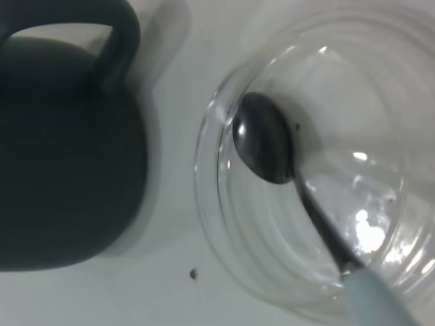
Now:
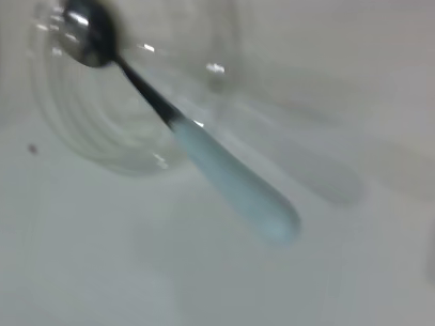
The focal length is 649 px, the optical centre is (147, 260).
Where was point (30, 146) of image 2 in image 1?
[191, 271]
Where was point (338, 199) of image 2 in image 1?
out of view
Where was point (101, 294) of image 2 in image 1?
out of view
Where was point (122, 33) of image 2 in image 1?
[315, 138]
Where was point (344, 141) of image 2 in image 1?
out of view
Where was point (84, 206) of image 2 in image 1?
out of view
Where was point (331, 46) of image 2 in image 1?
out of view
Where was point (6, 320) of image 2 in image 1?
out of view
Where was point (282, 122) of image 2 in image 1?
out of view
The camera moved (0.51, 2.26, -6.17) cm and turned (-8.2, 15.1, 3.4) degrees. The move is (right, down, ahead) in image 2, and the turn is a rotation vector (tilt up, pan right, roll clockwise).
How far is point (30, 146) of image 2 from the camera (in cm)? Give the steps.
Match in image 1: (191, 271)
Lens distortion: small
Without the rotation = (191, 271) rotated by (8.2, -15.1, -3.4) degrees = (15, 179)
Shift in y = 179 − 146 = 33 px
Pixels from centre = 179 − 260 = -81 px
Depth = (focal length × move down − pixels from centre × move ahead) / shift = (649 × 2.26 − (-81) × (-6.17)) / 33 = (1466.74 − 499.77) / 33 = 966.97 / 33 = 29.3 cm
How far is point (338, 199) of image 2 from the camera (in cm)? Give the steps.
Match in image 1: out of view, so can't triangulate
Estimated depth ≈ 21.8 cm
